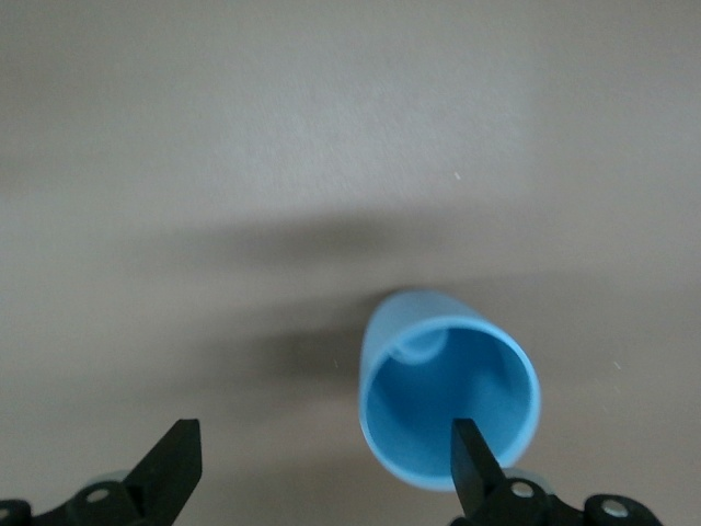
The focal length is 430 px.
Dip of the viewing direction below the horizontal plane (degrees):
78°
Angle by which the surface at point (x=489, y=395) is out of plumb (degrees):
7°
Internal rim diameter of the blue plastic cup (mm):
77 millimeters
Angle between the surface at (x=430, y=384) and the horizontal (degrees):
78°
